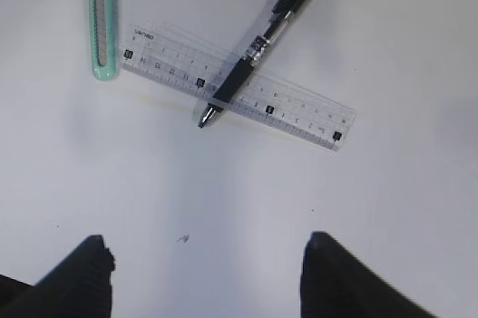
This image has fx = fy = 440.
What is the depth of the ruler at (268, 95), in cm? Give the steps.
Real size ~ 15.9 cm
Endpoints: (126, 38), (349, 128)
Size in pixels = sqrt((349 - 126)**2 + (128 - 38)**2) = 240 px
Depth = focal length * real size / size in pixels = 440 * 15.9 / 240 = 29.1 cm
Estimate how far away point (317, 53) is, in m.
0.30
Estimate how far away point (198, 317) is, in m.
0.33
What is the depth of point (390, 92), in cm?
29.8
